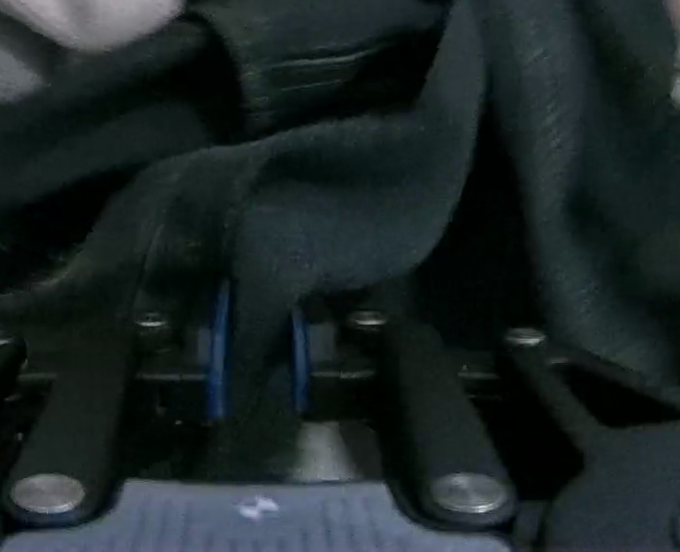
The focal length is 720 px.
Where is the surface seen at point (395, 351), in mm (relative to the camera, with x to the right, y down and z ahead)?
(7, 10, 96)

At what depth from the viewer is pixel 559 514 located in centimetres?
6.5

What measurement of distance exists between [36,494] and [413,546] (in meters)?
0.035

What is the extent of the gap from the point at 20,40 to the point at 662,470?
0.539 ft

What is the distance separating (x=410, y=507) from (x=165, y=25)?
0.133m

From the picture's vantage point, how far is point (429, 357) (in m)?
0.094

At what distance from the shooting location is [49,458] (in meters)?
0.067

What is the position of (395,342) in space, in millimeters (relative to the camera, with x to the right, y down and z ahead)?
(8, 9, 99)

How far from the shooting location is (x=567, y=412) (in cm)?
8.1

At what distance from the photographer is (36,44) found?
162 mm

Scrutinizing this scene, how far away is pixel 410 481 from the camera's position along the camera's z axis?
70 millimetres

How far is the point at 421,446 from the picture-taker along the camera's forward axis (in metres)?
0.074

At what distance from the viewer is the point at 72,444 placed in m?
0.069

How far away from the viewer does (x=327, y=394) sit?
0.101 m

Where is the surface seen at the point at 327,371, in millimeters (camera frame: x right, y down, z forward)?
(-2, 13, 101)

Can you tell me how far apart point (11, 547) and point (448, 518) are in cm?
4.0
